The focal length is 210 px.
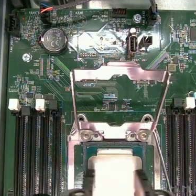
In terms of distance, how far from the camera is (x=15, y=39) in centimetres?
17.8

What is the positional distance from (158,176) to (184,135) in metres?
0.039

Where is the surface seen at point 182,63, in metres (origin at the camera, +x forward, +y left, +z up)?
(0.176, -0.073, 0.030)

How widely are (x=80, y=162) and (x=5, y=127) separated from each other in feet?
0.222

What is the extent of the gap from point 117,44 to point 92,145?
87 mm

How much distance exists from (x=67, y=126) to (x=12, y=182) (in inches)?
2.48

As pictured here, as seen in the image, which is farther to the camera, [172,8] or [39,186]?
[172,8]

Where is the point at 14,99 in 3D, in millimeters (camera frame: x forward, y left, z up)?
(158, 63, -1)

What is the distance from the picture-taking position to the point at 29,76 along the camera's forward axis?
0.579ft

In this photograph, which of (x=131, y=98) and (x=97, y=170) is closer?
(x=97, y=170)

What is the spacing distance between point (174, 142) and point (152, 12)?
0.108 metres

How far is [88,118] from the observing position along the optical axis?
17.5cm

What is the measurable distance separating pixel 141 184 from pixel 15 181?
4.11 inches

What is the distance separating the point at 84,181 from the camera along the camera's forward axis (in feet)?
0.434

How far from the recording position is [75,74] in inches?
5.12

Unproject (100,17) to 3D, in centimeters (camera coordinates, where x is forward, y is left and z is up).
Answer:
(17.8, -0.2, 7.0)

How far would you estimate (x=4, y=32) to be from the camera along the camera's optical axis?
0.569 feet

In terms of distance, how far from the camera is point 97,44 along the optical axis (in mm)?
177

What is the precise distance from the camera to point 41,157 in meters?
0.171

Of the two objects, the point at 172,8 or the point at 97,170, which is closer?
the point at 97,170

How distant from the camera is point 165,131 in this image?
0.171 meters
